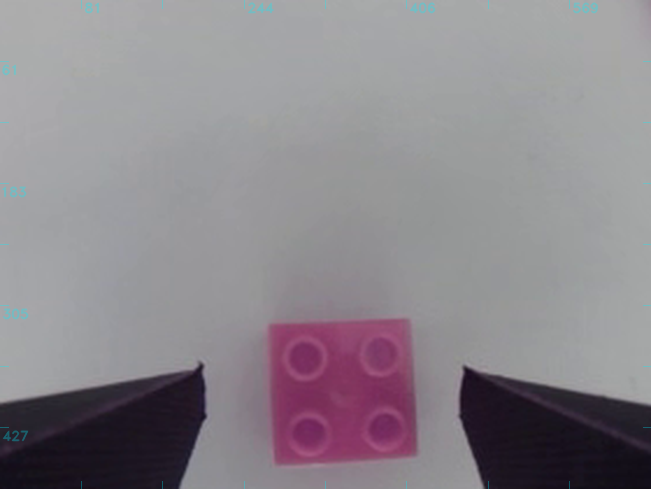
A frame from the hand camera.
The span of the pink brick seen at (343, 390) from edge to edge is thirty millimetres.
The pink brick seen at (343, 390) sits one hundred ten millimetres from the camera.
